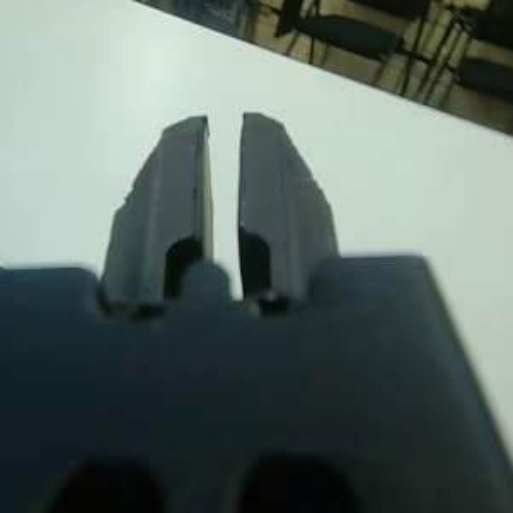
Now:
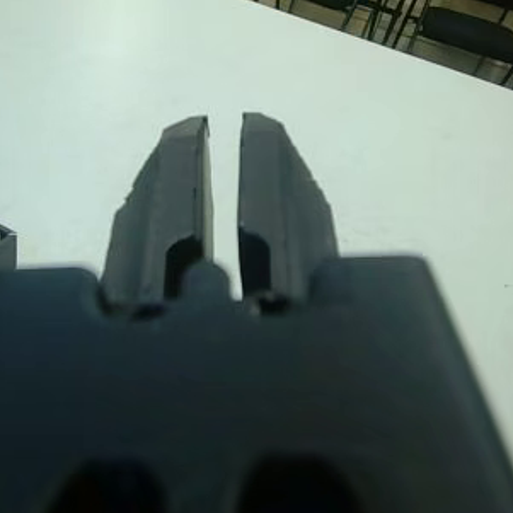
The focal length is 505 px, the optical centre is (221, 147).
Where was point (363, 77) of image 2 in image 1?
[399, 140]
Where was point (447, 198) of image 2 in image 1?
[486, 274]
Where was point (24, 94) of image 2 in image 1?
[68, 154]
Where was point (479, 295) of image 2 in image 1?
out of view
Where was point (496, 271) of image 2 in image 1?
out of view
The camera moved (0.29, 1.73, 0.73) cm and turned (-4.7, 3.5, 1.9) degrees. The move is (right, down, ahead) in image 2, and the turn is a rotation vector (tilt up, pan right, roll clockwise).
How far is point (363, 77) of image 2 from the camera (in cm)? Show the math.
Same point in image 1: (399, 140)
Lens distortion: small
Corrected for the turn = (399, 140) rotated by (4.7, -3.5, -1.9) degrees = (365, 94)
Shift in y = 94 − 77 = 17 px
Pixels from centre = 94 − 147 = -53 px
Depth = (focal length × move down − pixels from centre × move ahead) / shift = (505 × 1.73 − (-53) × 0.73) / 17 = (873.65 − (-38.69)) / 17 = 912.34 / 17 = 53.7 cm
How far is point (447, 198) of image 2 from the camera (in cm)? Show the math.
Same point in image 1: (486, 274)
Lens distortion: small
Corrected for the turn = (486, 274) rotated by (4.7, -3.5, -1.9) degrees = (447, 220)
Shift in y = 220 − 198 = 22 px
Pixels from centre = 220 − 147 = 73 px
Depth = (focal length × move down − pixels from centre × move ahead) / shift = (505 × 1.73 − 73 × 0.73) / 22 = (873.65 − 53.29) / 22 = 820.36 / 22 = 37.3 cm
